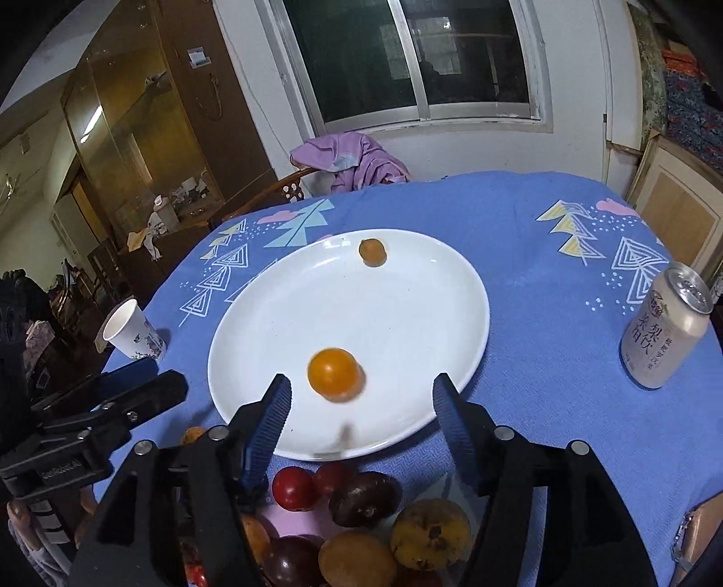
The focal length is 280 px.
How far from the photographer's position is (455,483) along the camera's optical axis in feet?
0.486

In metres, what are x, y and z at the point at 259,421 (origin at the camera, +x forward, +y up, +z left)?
(0.082, -0.038, 0.034)

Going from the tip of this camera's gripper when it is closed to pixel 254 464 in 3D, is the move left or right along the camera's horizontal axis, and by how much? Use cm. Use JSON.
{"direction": "left", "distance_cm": 3.4}

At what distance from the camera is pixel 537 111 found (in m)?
0.841

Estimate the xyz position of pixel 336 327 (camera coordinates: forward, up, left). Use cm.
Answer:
(26.4, -1.8, 2.5)

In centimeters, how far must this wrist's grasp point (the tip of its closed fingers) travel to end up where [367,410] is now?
7.6

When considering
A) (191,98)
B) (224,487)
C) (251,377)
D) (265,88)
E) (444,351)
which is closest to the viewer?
(224,487)

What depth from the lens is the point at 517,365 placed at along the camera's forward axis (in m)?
0.195

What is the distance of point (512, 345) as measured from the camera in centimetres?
20.8

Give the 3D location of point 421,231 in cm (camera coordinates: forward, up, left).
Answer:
(34.9, 10.0, -7.5)

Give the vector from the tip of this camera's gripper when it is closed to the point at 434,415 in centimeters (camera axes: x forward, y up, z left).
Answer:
(2.1, -2.6, -4.0)

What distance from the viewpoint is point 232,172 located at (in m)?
1.040

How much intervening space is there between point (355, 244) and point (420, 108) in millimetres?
1129

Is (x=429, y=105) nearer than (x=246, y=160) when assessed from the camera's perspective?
Yes

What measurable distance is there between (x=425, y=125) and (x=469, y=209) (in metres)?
0.983

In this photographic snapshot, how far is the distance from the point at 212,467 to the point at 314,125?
5.034 feet

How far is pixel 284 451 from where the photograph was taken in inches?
6.08

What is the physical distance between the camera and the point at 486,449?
0.070m

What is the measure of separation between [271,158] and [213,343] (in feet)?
4.432

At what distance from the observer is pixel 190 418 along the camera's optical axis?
0.232 metres

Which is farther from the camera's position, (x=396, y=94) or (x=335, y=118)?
(x=335, y=118)

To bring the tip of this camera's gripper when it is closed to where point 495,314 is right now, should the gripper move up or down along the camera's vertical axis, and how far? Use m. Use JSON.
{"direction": "up", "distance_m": 0.031}

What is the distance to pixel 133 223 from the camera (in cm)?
132.5

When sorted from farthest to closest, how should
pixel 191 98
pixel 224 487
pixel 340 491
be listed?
pixel 191 98
pixel 340 491
pixel 224 487

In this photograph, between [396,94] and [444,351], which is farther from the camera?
[396,94]

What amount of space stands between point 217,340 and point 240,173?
3.734 feet

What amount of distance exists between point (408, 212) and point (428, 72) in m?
1.072
